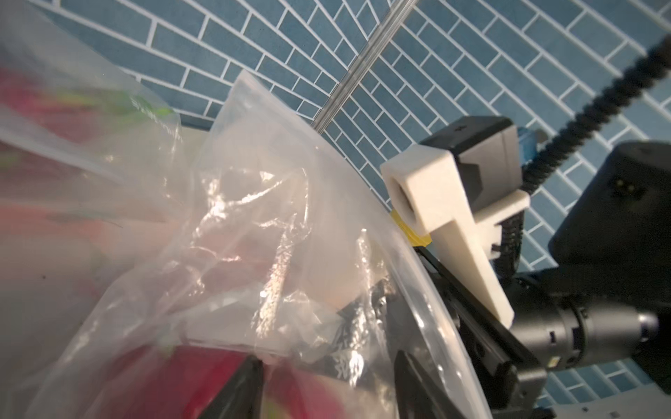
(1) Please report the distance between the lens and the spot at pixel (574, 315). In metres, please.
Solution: Approximately 0.131 m.
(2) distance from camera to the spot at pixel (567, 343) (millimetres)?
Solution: Approximately 129 mm.
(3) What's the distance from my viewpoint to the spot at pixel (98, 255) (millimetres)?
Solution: Approximately 224 mm.
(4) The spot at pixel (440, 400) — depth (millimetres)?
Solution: Approximately 66 mm.
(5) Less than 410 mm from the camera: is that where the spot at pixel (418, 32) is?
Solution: No.
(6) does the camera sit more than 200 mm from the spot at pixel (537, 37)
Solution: Yes.
